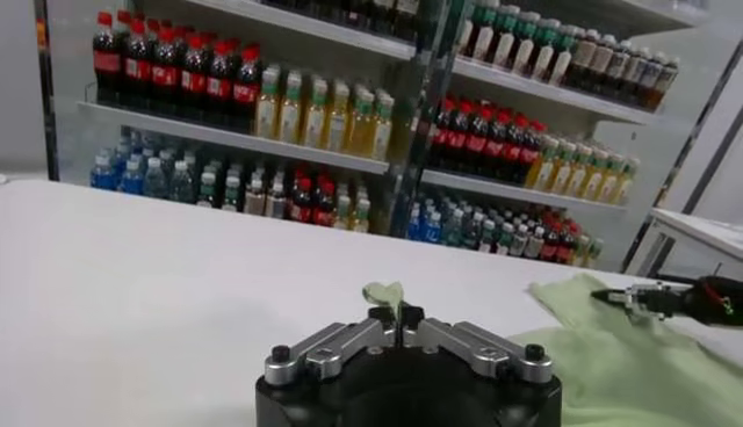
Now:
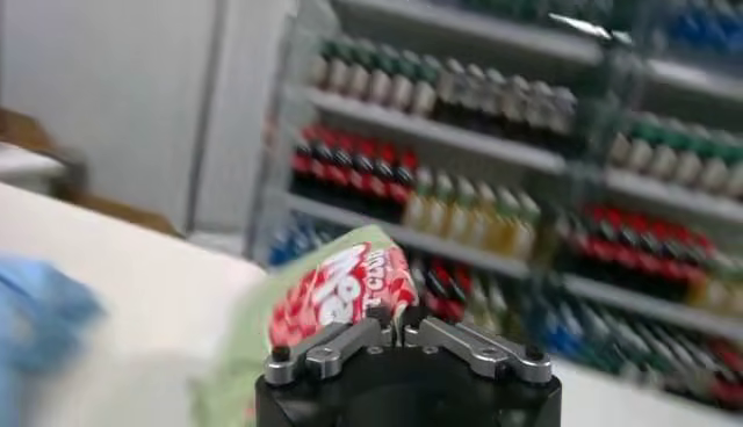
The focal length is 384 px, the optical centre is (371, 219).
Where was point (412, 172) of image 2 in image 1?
[257, 70]
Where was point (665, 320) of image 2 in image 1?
[509, 200]
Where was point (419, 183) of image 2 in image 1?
[266, 82]
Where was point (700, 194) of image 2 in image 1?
[534, 80]
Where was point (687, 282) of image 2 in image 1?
[525, 164]
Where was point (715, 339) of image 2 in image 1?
[545, 210]
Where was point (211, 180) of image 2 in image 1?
out of view
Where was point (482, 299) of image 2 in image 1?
[347, 201]
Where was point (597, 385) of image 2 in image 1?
[437, 256]
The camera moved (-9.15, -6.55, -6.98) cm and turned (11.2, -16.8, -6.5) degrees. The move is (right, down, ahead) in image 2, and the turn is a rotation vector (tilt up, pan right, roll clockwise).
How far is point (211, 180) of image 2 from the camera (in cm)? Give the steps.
Match in image 1: out of view, so can't triangulate
Depth ≈ 205.6 cm
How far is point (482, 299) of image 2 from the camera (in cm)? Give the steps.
Match in image 1: (347, 201)
Lens distortion: small
Corrected for the turn = (347, 201) rotated by (-11.2, 16.8, 6.5) degrees = (460, 281)
Disparity in x = 460 − 482 = -22 px
Pixels from centre = 460 − 371 = 89 px
Depth = (focal length × move right − pixels from centre × move ahead) ÷ disparity = (384 × (-9.15) − 89 × (-6.98)) ÷ (-22) = (-3513.6 − (-621.22)) ÷ (-22) = -2892.38 ÷ (-22) = 131.5 cm
